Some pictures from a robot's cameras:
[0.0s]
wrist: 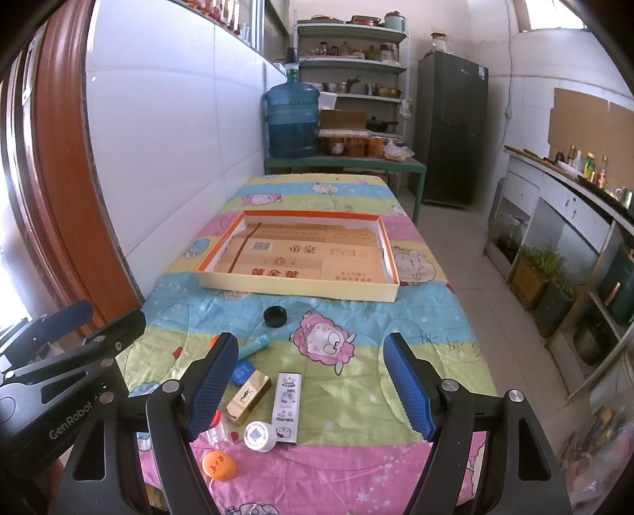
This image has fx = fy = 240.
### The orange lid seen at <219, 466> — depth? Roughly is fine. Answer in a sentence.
It's roughly 0.15 meters from the lens.

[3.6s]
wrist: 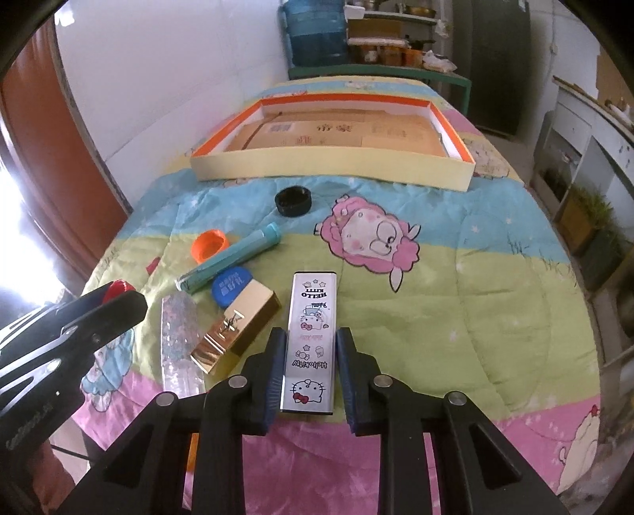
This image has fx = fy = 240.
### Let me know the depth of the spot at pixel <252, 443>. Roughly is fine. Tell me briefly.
0.10 meters from the camera.

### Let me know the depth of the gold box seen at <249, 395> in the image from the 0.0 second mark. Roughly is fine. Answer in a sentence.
I'd estimate 0.21 meters.

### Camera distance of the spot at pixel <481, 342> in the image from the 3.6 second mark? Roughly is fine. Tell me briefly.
Maybe 0.12 meters.

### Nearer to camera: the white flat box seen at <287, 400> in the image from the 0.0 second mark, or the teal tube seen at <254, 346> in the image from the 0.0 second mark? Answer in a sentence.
The white flat box is closer to the camera.

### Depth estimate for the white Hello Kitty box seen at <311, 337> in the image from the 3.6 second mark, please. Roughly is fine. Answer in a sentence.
It's 0.12 meters away.

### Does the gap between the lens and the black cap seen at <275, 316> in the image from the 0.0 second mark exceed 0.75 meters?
No

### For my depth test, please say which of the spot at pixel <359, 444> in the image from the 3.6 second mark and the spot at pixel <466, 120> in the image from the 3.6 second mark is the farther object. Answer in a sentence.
The spot at pixel <466, 120> in the image from the 3.6 second mark is more distant.

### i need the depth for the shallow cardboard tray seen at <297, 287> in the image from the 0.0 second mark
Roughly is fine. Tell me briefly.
Somewhere near 0.34 meters.

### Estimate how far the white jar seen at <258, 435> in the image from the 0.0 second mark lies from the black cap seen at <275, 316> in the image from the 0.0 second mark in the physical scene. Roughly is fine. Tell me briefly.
Straight line: 0.16 meters.

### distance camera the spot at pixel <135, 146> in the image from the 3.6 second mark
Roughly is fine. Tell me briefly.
0.24 meters, roughly.

